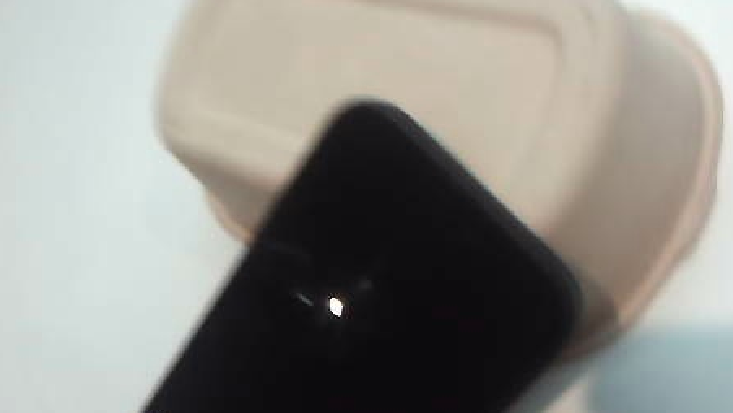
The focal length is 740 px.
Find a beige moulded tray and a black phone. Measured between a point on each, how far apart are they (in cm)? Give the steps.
Beige moulded tray: pixel (572, 99), depth ≈ 18.4 cm
Black phone: pixel (392, 309), depth ≈ 18.8 cm
Offset in the image plane ≈ 6.9 cm
Depth offset = 18.8 − 18.4 = 0.4 cm
Total distance = √(offset in the image plane² + depth offset²) = √(6.9² + 0.4²) = 6.9 cm
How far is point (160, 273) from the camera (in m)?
0.303
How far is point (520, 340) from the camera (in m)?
0.174
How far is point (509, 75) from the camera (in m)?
0.193
